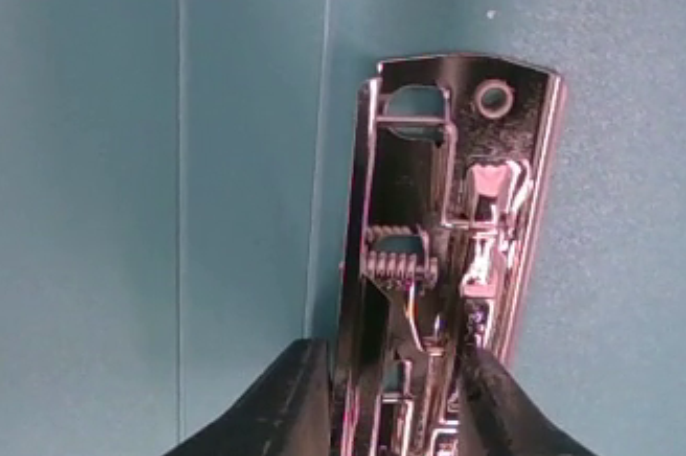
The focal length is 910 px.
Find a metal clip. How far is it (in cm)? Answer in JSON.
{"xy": [454, 128], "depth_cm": 13.7}
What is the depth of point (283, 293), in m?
0.149
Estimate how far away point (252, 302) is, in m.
0.149
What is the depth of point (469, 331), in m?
0.151
